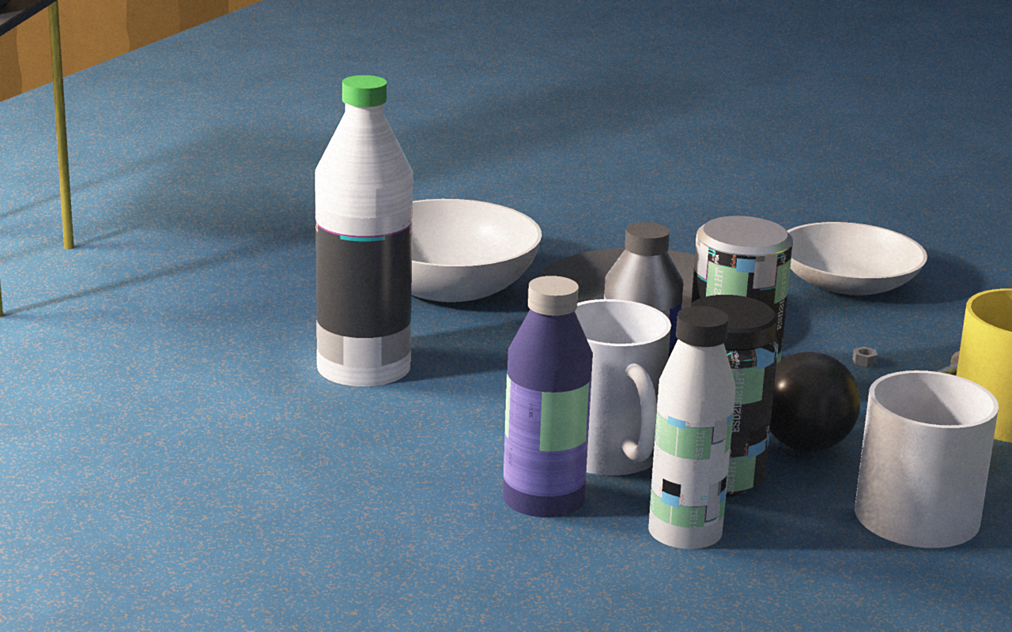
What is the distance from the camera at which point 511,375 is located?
3.797ft

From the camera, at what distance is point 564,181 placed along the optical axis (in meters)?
1.74

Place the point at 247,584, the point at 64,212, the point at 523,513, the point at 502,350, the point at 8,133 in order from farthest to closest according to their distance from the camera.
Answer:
the point at 8,133, the point at 64,212, the point at 502,350, the point at 523,513, the point at 247,584

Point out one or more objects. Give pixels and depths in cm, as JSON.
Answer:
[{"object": "bottle", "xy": [364, 244], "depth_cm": 129.5}]

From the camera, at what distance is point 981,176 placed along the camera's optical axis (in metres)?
1.79

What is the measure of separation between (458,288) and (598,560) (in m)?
0.36

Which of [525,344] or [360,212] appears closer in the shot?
[525,344]

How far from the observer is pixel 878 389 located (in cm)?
118.4

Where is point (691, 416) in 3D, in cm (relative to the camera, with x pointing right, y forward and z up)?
(10.9, 111.5, -5.9)

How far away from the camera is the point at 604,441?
122.3 centimetres

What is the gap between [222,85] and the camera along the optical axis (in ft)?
6.45

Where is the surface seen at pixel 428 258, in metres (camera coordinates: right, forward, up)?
(-0.063, 1.538, 0.047)

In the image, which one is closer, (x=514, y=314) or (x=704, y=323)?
(x=704, y=323)

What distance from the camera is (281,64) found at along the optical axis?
2042mm

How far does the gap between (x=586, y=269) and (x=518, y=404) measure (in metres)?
0.36

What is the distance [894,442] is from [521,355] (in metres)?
0.23

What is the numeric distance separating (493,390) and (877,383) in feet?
0.95

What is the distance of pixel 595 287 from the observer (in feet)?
4.91
